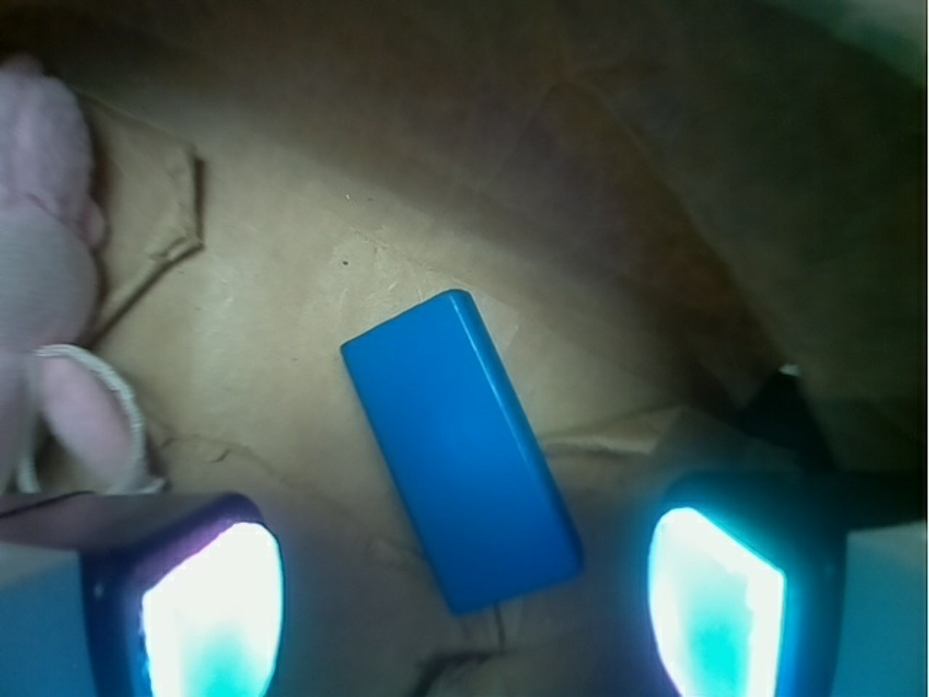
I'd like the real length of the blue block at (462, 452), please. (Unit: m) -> ~0.063 m
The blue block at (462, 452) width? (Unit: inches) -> ~1.2 in
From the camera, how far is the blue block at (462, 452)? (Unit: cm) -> ~9.9 cm
